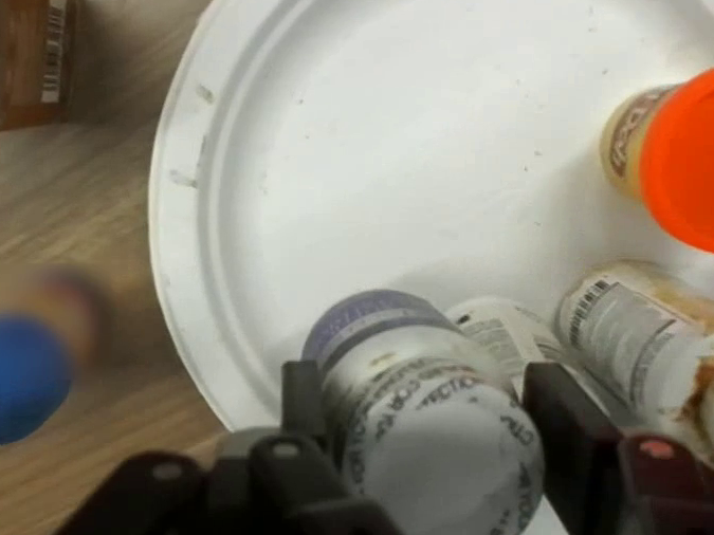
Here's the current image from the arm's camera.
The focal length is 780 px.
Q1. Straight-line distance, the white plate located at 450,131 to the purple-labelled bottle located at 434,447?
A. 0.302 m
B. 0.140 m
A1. B.

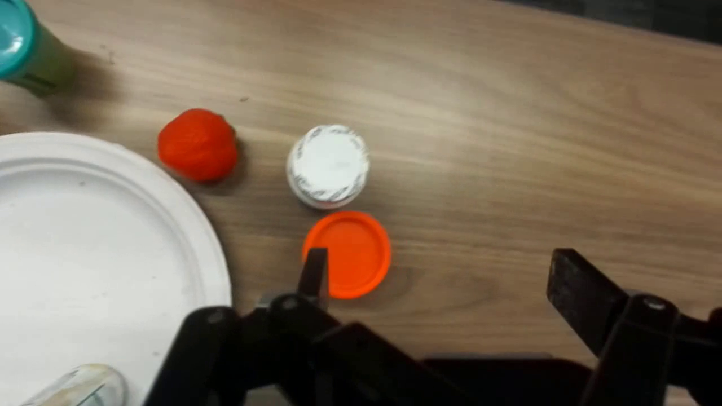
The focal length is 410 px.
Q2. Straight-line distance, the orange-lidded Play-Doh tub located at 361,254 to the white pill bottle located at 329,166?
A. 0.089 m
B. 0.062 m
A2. B.

